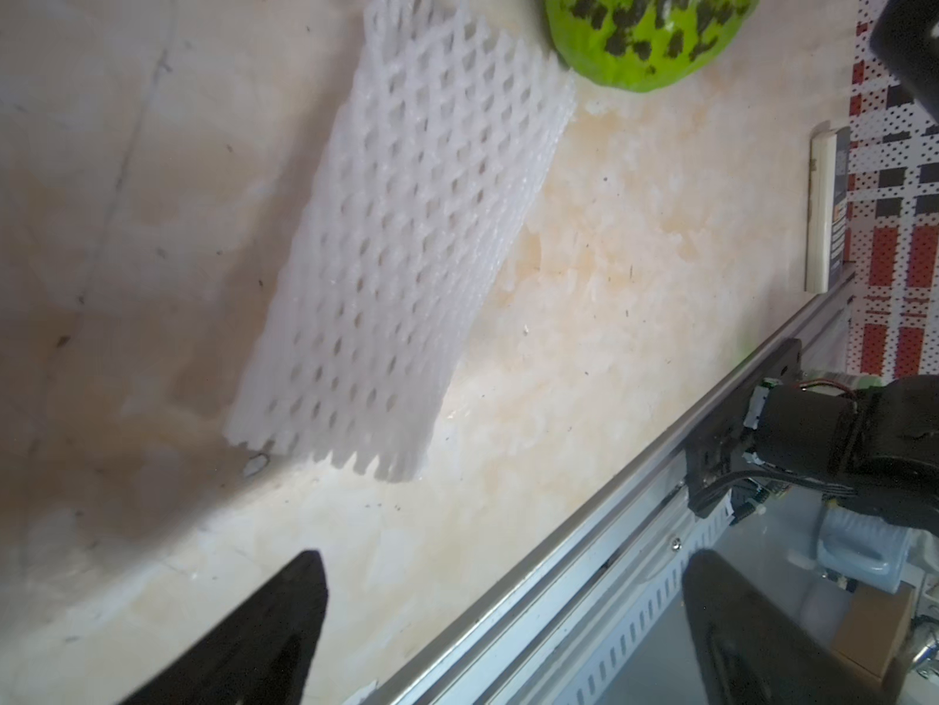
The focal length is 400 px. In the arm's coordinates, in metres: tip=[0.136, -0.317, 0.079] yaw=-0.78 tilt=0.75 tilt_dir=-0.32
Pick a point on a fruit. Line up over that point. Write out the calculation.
Fruit: pixel (632, 45)
Going straight down, the gripper lands at: (387, 469)
Offset right in the picture ~ 0.072 m
Offset up in the picture ~ 0.137 m
Picture right, in the arm's axes = (cos(yaw), sin(yaw)) = (cos(-0.78), sin(-0.78)) = (0.711, -0.703)
Picture up, in the arm's axes = (-sin(yaw), cos(yaw)) = (0.703, 0.711)
Move = offset right * picture right + offset up * picture up = 0.072 * (0.711, -0.703) + 0.137 * (0.703, 0.711) = (0.148, 0.047) m
New position = tip + move = (0.136, -0.317) + (0.148, 0.047) = (0.284, -0.270) m
Distance to move = sqrt(0.148**2 + 0.047**2) = 0.155 m
Already lined up (within 0.02 m)? 0.155 >= 0.02, so no
